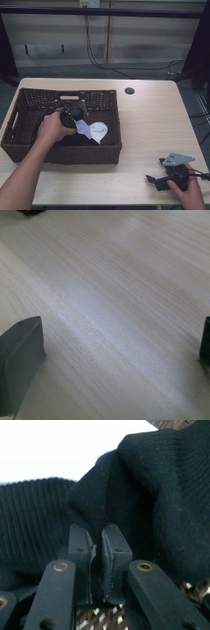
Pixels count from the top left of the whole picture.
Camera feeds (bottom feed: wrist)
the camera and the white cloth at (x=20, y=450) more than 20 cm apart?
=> no
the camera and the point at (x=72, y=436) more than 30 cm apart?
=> no
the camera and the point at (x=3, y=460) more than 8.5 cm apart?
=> yes
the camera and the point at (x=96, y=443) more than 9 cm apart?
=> yes
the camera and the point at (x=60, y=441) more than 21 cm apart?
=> no
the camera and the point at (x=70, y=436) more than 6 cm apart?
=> yes
